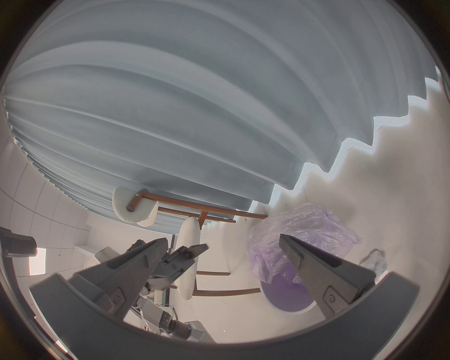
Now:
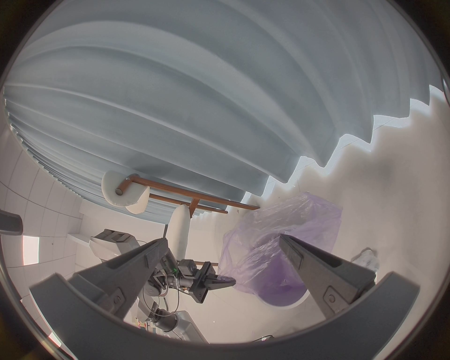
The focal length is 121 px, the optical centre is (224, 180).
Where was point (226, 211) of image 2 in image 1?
[233, 220]
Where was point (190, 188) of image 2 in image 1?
[198, 200]
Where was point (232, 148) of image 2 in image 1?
[237, 160]
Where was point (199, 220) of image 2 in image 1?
[206, 229]
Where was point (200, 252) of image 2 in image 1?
[210, 262]
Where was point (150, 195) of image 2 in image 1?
[159, 208]
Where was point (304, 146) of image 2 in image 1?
[307, 153]
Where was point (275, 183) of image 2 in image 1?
[281, 191]
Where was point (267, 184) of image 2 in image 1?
[274, 191]
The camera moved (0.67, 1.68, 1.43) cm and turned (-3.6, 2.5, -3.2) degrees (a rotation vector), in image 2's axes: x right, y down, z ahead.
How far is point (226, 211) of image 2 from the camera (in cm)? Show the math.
Match in image 1: (233, 220)
Lens distortion: small
Without the rotation = (233, 220) rotated by (3.6, -2.5, 3.2) degrees = (226, 212)
Disparity in y = 212 - 211 = 1 px, too small to triangulate
Depth ≈ 98.6 cm
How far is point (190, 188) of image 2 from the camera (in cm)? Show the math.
Match in image 1: (198, 200)
Lens distortion: small
Without the rotation = (198, 200) rotated by (3.6, -2.5, 3.2) degrees = (192, 191)
Disparity in y = 191 - 188 = 3 px, too small to triangulate
Depth ≈ 70.7 cm
